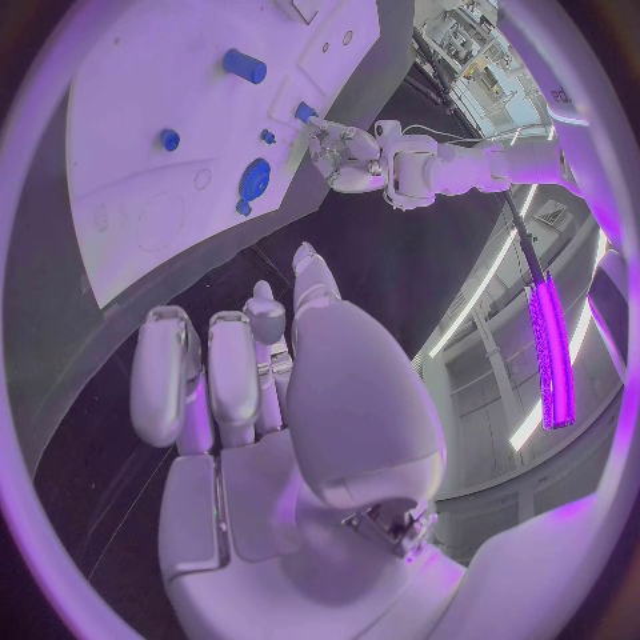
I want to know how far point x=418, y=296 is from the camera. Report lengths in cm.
105.7 centimetres

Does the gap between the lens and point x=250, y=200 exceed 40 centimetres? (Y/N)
N

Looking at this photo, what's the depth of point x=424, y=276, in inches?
40.1 inches

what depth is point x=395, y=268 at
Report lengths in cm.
102.9 centimetres

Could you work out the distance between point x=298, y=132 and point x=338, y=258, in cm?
82.0 centimetres

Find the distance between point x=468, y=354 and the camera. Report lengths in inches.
80.3 inches

